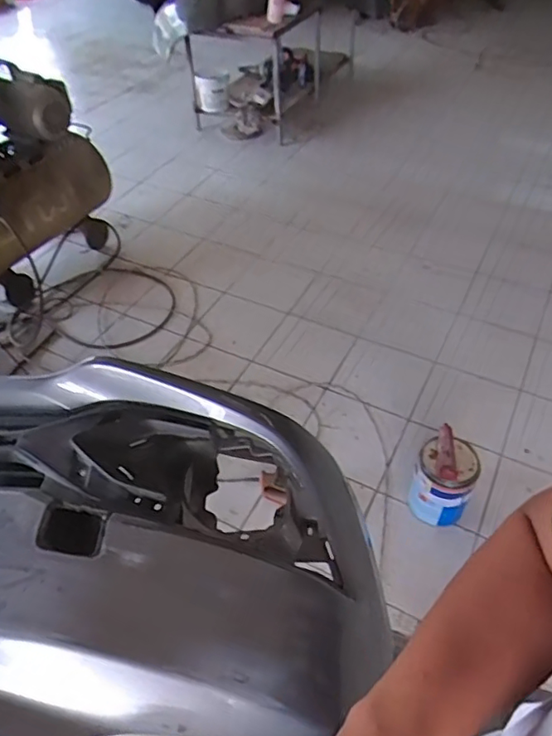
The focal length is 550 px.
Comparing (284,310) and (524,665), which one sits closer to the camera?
(524,665)

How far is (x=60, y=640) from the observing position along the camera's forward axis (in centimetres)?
57.6

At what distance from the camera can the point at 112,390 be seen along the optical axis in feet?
2.685

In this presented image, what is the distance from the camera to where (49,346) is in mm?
2299

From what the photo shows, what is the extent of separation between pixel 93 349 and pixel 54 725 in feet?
6.154

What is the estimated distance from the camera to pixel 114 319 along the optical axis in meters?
2.423

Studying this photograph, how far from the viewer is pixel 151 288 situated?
2574 mm

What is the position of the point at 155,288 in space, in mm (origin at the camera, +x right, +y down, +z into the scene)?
(-562, -373, 2579)

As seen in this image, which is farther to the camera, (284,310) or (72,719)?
(284,310)

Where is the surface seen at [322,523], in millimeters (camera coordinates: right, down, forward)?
(71, 235, 837)

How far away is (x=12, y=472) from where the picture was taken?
0.745m

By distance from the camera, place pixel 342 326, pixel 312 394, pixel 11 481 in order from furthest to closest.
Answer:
pixel 342 326 → pixel 312 394 → pixel 11 481

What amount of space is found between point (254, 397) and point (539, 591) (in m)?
1.683

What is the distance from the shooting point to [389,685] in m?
0.344

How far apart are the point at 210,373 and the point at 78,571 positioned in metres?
1.515

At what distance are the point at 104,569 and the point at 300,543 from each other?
0.304 metres

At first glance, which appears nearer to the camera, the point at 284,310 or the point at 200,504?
the point at 200,504

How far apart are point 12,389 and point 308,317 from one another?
1688mm

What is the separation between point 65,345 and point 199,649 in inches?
75.35

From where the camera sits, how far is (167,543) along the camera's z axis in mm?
668

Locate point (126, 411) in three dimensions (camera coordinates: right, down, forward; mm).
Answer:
(-217, 63, 804)

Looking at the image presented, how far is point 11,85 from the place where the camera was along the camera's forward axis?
227.8 centimetres

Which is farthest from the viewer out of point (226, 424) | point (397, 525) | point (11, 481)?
point (397, 525)
